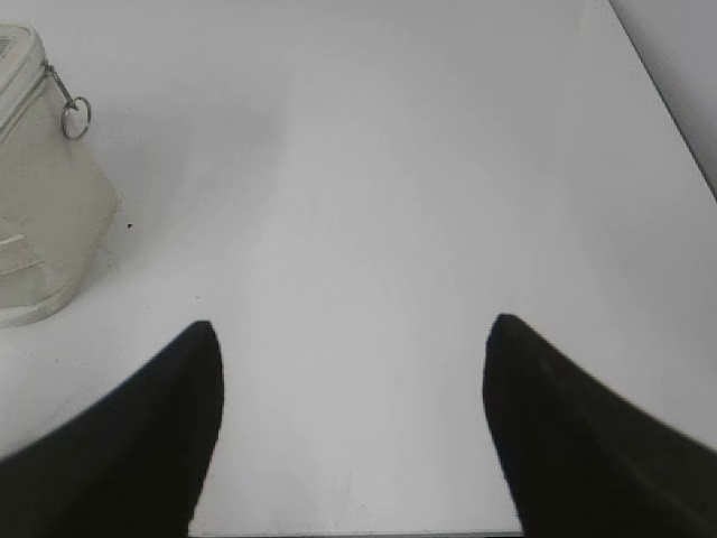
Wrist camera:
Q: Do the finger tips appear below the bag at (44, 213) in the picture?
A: Yes.
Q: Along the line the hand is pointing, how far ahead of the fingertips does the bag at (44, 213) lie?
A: Estimated 21.8 cm.
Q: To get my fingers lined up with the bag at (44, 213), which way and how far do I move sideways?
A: About 18.3 cm left.
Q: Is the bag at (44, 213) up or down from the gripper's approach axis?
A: Move down.
